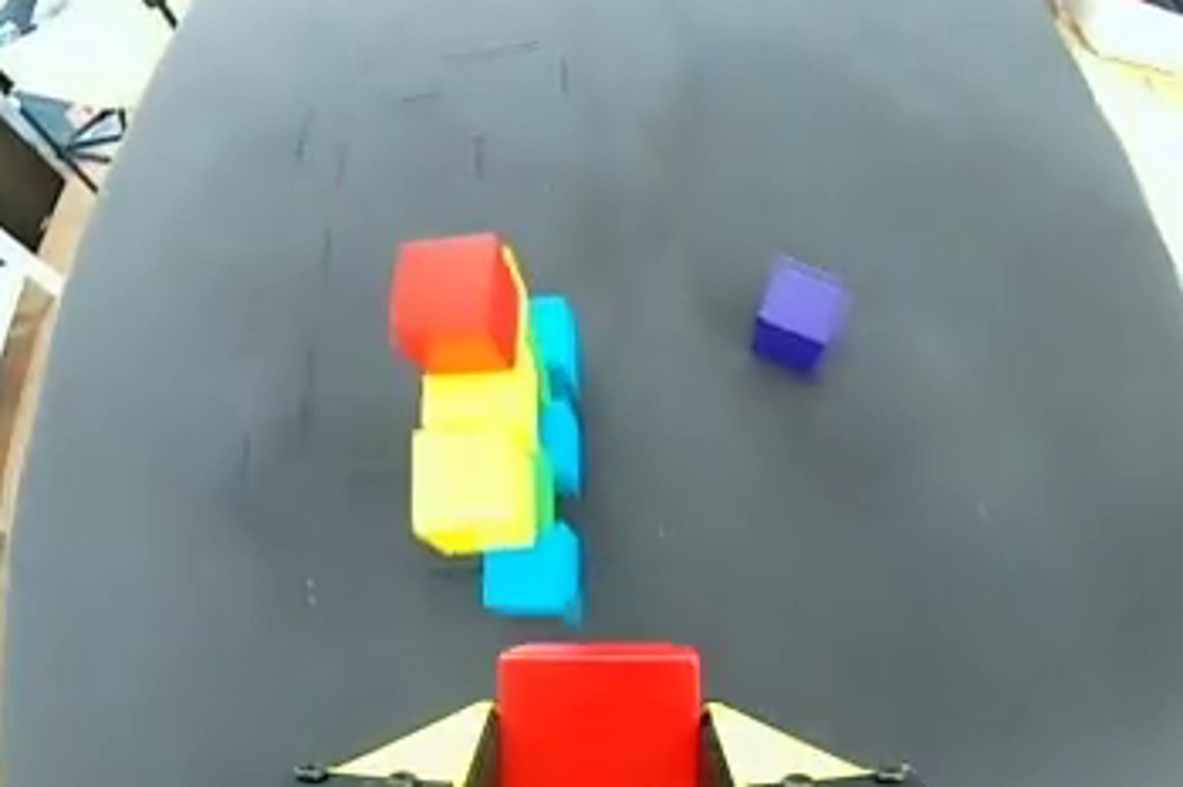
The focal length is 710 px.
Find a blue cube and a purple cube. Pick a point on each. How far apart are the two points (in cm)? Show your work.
Blue cube: pixel (532, 582), depth ≈ 25.3 cm
Purple cube: pixel (802, 309), depth ≈ 27.5 cm
Offset in the image plane ≈ 14.9 cm
Depth offset = 27.5 - 25.3 = 2.2 cm
Straight-line distance = sqrt(offset in the image plane^2 + depth offset^2) = sqrt(14.9^2 + 2.2^2) = 15.1 cm
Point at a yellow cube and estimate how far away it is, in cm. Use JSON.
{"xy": [471, 471], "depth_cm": 20.4}
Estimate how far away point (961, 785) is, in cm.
23.5
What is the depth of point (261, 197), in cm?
37.1
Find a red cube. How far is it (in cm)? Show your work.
Position in the image: (454, 295)
Edges: (454, 238), (454, 373)
Size in pixels = 373 - 238 = 135 px
True size ≈ 3.9 cm
Distance from the camera = focal length * true size / size in pixels = 710 * 3.9 / 135 = 20.5 cm
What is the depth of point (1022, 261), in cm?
30.5
